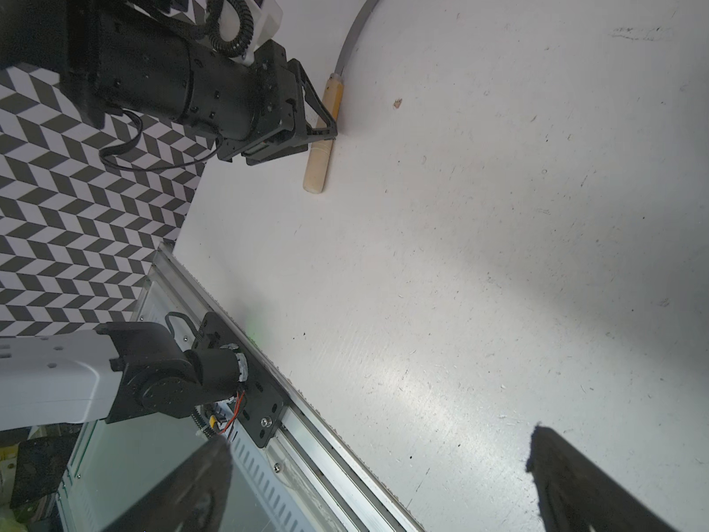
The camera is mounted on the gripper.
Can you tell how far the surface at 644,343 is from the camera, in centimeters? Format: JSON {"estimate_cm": 21.1}
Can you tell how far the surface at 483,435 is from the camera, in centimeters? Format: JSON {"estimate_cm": 25.0}
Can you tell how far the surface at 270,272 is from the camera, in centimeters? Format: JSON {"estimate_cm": 39.2}
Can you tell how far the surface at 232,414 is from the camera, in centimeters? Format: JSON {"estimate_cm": 37.0}
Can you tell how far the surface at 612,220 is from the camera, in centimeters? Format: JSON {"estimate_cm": 22.9}
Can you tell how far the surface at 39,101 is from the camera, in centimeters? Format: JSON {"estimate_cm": 36.6}
